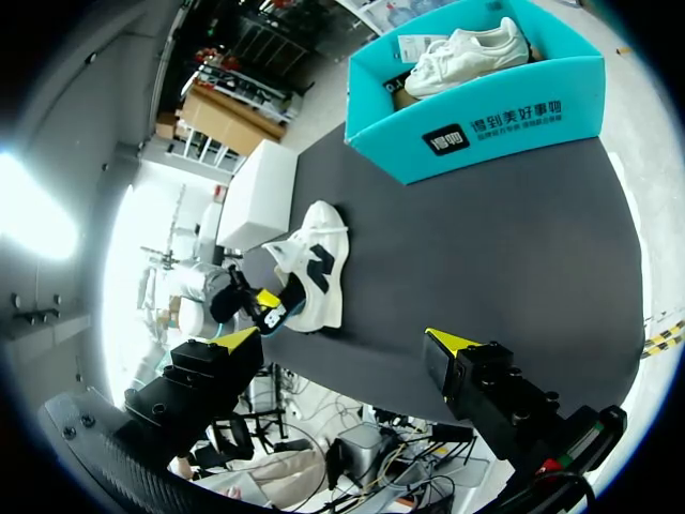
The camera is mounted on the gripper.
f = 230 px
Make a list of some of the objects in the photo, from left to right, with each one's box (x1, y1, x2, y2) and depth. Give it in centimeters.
brown cardboard box: [169, 296, 182, 314]; 320.1 cm
brown cardboard box: [182, 89, 277, 156]; 256.5 cm
brown cardboard box: [192, 86, 286, 140]; 302.4 cm
white box: [217, 140, 298, 251]; 61.0 cm
white sneaker: [263, 200, 349, 333]; 45.0 cm

